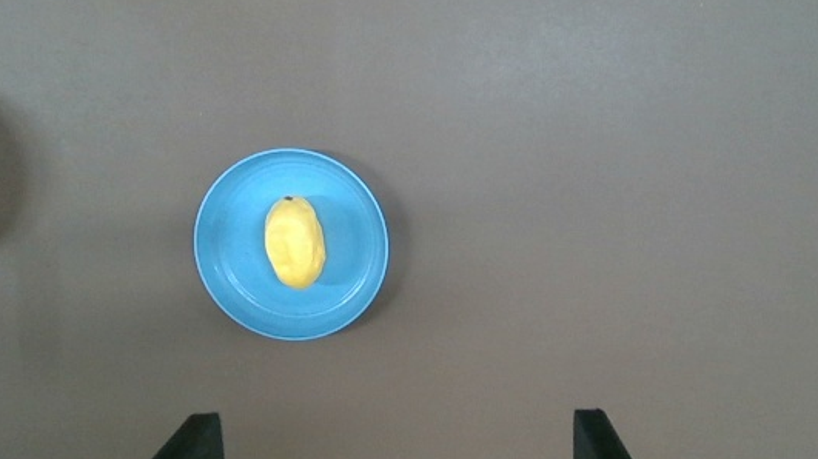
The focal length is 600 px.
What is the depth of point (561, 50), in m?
0.589
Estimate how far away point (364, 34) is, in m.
0.590
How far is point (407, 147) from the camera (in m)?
0.605
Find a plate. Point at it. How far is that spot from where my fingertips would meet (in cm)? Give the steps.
Where the fingertips would meet: at (398, 421), depth ≈ 16.4 cm
Plate: at (238, 274), depth ≈ 61.8 cm
Ahead = object depth − fingertip depth = 61.8 − 16.4 = 45.4 cm
Right of the fingertips ≈ -19.7 cm
Down from the fingertips ≈ 1.4 cm
Total distance = √(ahead² + right² + down²) = √(45.4² + (-19.7)² + 1.4²) = 49.5 cm
